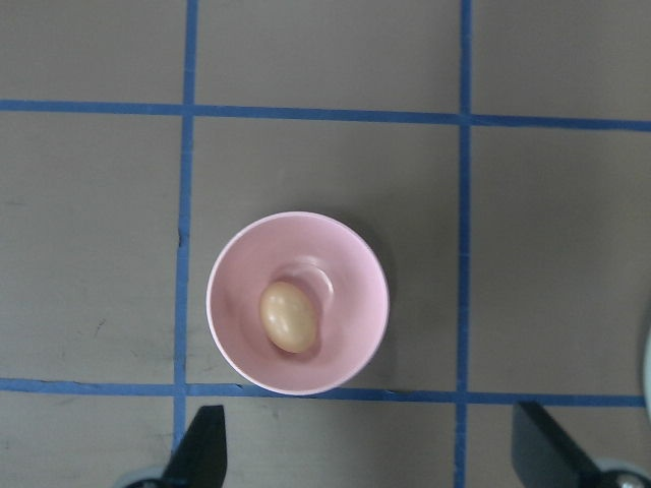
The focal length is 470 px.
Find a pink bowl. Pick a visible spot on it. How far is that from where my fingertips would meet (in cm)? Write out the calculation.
Where the fingertips would meet: at (364, 414), depth: about 16.0 cm
Pink bowl: at (306, 249), depth: about 39.6 cm
Forward = object depth - fingertip depth = 39.6 - 16.0 = 23.6 cm
Right of the fingertips: about -3.1 cm
Down from the fingertips: about -5.3 cm
Distance = sqrt(forward^2 + right^2 + down^2) = sqrt(23.6^2 + (-3.1)^2 + (-5.3)^2) = 24.4 cm
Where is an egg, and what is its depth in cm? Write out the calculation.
Position in the image: (288, 315)
Edges: (263, 293), (314, 343)
Size in the image = sqrt((314 - 263)^2 + (343 - 293)^2) = 71 px
True size: about 5.7 cm
Distance from the camera = focal length * true size / size in the image = 470 * 5.7 / 71 = 37.7 cm
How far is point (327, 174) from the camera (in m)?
0.41
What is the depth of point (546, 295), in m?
0.41
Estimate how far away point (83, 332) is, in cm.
40.4
